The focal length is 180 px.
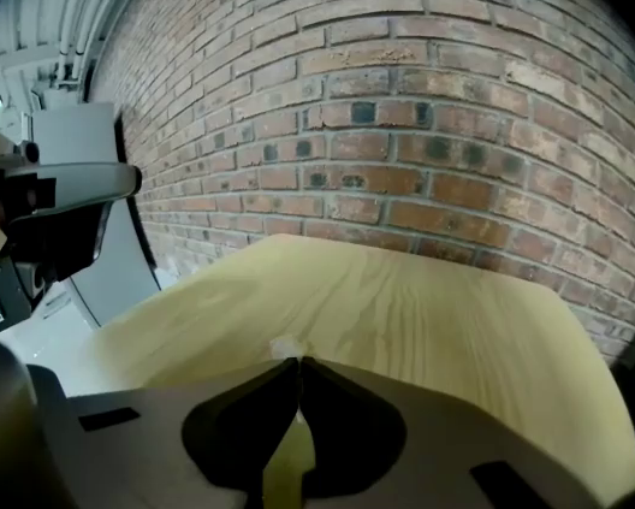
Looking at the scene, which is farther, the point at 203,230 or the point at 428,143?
the point at 203,230

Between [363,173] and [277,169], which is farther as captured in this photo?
[277,169]

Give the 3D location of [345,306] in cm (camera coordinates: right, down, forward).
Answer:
(3.1, 5.6, 19.0)

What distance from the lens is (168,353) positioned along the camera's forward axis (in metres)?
0.120

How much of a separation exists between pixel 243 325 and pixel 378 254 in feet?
0.817

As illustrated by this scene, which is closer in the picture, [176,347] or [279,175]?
[176,347]

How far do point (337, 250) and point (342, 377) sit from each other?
0.262 m

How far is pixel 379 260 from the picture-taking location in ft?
0.968

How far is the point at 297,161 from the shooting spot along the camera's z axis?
0.364 m

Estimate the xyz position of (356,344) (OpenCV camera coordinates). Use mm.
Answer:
(34, 77, 143)

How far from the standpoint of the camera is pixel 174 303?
0.184m

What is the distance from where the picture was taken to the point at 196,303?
0.186 meters

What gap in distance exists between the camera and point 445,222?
0.962ft

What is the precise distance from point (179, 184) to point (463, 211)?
84.3 cm

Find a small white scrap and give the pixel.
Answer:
(284, 349)

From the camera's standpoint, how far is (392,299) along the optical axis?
201mm

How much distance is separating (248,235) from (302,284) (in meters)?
0.349

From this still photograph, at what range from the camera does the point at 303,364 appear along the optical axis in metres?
0.095
